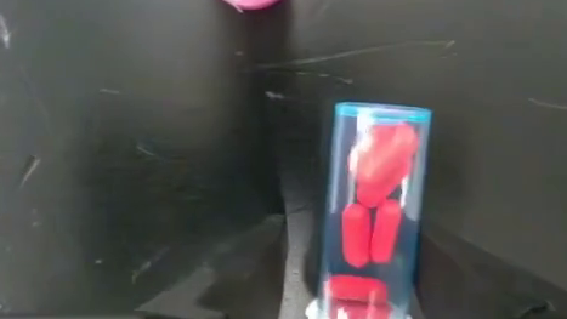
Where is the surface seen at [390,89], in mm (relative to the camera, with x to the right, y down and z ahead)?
(28, -18, 101)

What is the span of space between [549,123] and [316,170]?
0.222ft

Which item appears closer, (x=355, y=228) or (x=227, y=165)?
(x=355, y=228)

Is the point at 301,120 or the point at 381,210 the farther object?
the point at 301,120

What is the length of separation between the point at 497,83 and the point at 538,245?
5.4 centimetres

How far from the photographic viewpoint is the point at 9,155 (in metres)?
0.10

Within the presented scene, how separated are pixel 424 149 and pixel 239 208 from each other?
5.1 centimetres

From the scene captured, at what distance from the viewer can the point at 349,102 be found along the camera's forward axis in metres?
0.10

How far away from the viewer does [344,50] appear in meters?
0.10

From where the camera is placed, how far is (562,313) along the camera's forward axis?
0.05 meters

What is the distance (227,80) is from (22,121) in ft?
0.17

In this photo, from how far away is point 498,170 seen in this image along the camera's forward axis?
10.8 cm

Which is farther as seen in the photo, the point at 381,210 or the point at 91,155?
the point at 91,155

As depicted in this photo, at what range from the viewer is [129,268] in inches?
4.33

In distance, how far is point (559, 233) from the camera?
0.12 m

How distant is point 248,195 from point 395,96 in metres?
0.05

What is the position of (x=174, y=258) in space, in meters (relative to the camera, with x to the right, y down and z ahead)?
(-0.030, 0.027, 0.110)

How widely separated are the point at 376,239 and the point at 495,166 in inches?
1.99

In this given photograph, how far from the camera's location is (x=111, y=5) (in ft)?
0.31

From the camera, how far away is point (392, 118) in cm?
8.0

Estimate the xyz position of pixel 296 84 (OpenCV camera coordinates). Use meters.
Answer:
(0.004, -0.019, 0.100)
